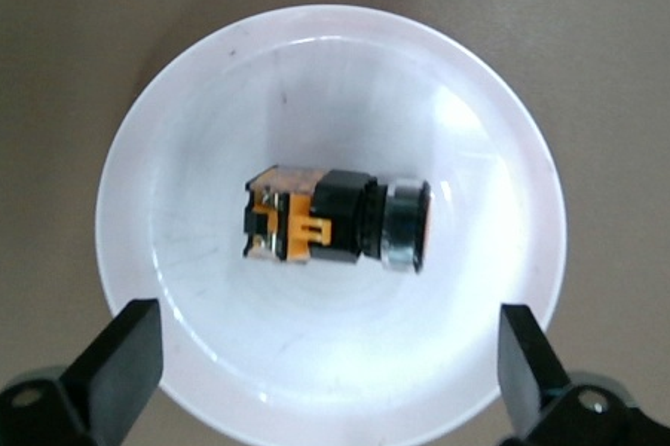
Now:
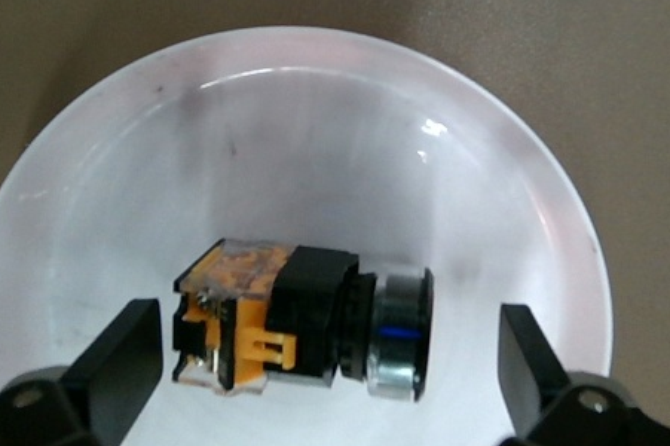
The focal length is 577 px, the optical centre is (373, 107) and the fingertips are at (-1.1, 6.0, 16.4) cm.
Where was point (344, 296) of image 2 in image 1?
[365, 198]
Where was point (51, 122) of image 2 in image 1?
[154, 78]
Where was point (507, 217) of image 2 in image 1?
[487, 147]
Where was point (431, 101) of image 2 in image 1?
[432, 62]
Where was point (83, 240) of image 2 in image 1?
[175, 165]
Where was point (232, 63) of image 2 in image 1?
[285, 33]
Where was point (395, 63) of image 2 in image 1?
[404, 32]
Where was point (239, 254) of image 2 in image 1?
[289, 173]
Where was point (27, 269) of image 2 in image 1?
[135, 187]
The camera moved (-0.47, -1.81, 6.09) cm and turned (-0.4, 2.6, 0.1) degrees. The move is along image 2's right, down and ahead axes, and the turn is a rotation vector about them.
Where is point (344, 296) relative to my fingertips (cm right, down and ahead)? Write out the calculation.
In image 1: (365, 198)
Lens distortion: small
Corrected for the turn = (365, 198) rotated by (0.4, -2.6, -0.1) degrees = (339, 194)
Shift in y = 194 − 296 = -102 px
Pixels from centre = 194 − 107 = 87 px
Depth = (focal length × move down − pixels from centre × move ahead) ÷ shift = (577 × (-1.81) − 87 × 6.09) ÷ (-102) = (-1044.37 − 529.83) ÷ (-102) = -1574.2 ÷ (-102) = 15.4 cm
Right of the camera = (x − centre x) × depth ÷ focal length = (344 − 373) × 15.4 ÷ 577 = -0.8 cm
Down from the camera = (y − centre y) × depth ÷ focal length = (296 − 107) × 15.4 ÷ 577 = 5.0 cm
From the fingertips = (right, down, depth) − fingertips = (-0.8, 5.0, 15.4) − (-1.1, 6.0, 16.4) = (0.3, -1.0, -1.0) cm
Is that point where the fingertips would close? maybe
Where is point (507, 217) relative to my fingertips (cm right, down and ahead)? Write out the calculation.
In image 1: (487, 147)
Lens distortion: small
Corrected for the turn = (487, 147) rotated by (0.4, -2.6, -0.1) degrees = (460, 142)
Shift in y = 142 − 217 = -75 px
Pixels from centre = 142 − 107 = 35 px
Depth = (focal length × move down − pixels from centre × move ahead) ÷ shift = (577 × (-1.81) − 35 × 6.09) ÷ (-75) = (-1044.37 − 213.15) ÷ (-75) = -1257.52 ÷ (-75) = 16.8 cm
Right of the camera = (x − centre x) × depth ÷ focal length = (507 − 373) × 16.8 ÷ 577 = 3.9 cm
Down from the camera = (y − centre y) × depth ÷ focal length = (217 − 107) × 16.8 ÷ 577 = 3.2 cm
From the fingertips = (right, down, depth) − fingertips = (3.9, 3.2, 16.8) − (-1.1, 6.0, 16.4) = (5.0, -2.8, 0.4) cm
Is that point where the fingertips would close? no
